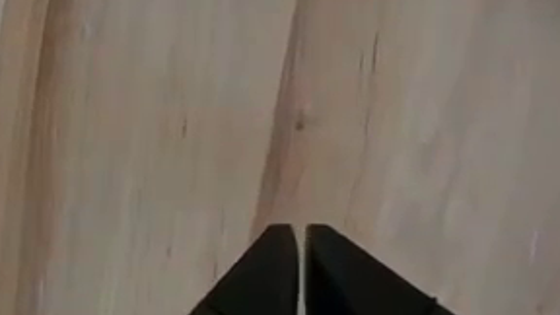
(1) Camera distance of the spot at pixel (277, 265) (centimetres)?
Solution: I'd say 8.8 centimetres.
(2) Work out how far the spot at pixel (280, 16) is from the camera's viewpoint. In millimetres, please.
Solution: 213 millimetres or so.
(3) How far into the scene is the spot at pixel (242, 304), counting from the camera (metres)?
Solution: That's 0.074 metres.
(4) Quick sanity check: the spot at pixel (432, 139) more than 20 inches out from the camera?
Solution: Nope
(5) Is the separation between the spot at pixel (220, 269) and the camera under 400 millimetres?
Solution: Yep
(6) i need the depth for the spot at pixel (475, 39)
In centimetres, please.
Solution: 23.1 centimetres, roughly.
